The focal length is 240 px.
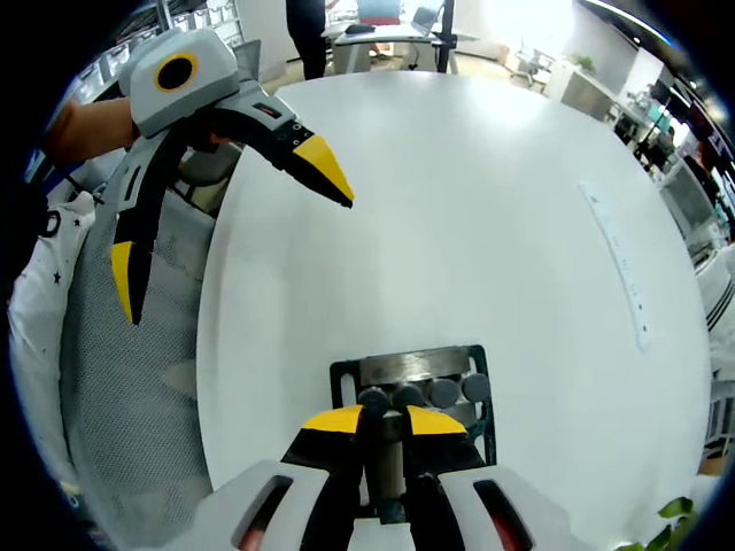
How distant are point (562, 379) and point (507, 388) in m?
0.073

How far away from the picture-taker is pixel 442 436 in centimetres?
7.5

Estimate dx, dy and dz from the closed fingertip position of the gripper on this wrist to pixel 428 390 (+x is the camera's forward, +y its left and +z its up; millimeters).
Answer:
(19, -29, -2)

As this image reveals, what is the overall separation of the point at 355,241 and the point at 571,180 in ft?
1.281

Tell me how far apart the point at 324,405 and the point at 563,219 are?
37.5 centimetres

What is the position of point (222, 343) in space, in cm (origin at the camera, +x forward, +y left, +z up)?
(21.3, 16.2, -5.5)

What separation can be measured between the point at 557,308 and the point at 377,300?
0.660 feet

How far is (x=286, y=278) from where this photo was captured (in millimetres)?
237

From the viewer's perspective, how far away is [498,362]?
203 mm

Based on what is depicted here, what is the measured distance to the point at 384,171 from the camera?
0.287 m

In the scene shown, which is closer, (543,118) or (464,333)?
(464,333)

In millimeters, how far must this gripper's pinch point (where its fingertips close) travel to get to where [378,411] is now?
22

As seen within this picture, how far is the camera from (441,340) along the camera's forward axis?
0.212m

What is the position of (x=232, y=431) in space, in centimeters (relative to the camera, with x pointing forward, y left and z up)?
(18.2, 14.4, -13.9)

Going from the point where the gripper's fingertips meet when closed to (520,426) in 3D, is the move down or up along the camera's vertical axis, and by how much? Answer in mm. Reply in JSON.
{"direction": "down", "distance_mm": 68}

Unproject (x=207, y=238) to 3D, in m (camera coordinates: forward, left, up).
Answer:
(0.264, 0.228, 0.071)

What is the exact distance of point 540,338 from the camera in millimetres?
209

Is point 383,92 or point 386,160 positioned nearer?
point 386,160

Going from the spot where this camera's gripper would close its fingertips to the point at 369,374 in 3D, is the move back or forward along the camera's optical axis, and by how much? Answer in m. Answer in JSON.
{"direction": "forward", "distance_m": 0.036}

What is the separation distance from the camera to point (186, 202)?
0.234 metres

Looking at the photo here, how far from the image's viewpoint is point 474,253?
24.3cm

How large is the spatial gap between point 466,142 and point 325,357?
361 mm

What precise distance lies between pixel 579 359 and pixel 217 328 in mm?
399

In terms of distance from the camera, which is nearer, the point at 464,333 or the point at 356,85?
the point at 464,333

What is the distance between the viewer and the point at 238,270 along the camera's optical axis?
0.795ft

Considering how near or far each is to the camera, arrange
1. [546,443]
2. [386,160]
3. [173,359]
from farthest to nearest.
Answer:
[386,160] > [173,359] > [546,443]

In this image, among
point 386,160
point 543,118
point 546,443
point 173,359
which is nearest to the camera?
point 546,443
